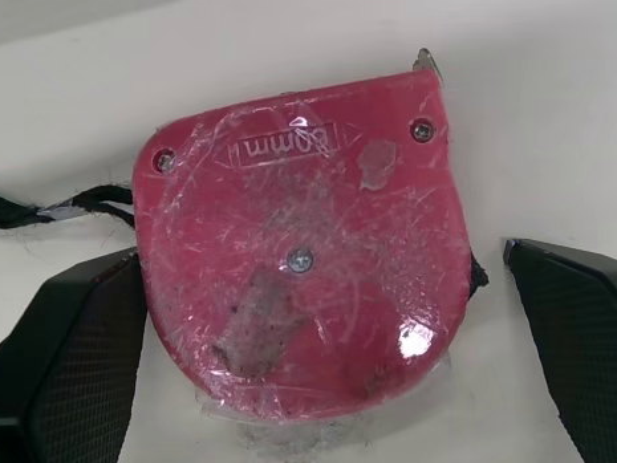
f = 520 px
depth check: the spot at pixel (x=307, y=368) beyond the spot at pixel (x=85, y=153)? Write 1 for yes and 0 for no.
=> 0
I'd like the distance from the camera to the red tape measure at (x=305, y=250). Round it.
=> approximately 9 centimetres
Estimate the true distance between the spot at pixel (x=279, y=122) and the red tape measure at (x=305, y=250). Round it.
=> approximately 2 centimetres
Tell me how far into the scene the spot at pixel (x=279, y=122) sits, measured from the camera. Round it.
=> approximately 9 centimetres
How far away does the spot at pixel (x=583, y=163) sit from the point where this was shot? Round it.
=> approximately 11 centimetres
Could you estimate how far the spot at pixel (x=189, y=89) is from the camera? Round it.
=> approximately 11 centimetres
depth of the spot at pixel (x=70, y=81)
Round it.
=> approximately 11 centimetres
If I drew a straight line from the spot at pixel (x=189, y=89) to the spot at pixel (x=583, y=163), how long would it be? Round it.
=> approximately 8 centimetres
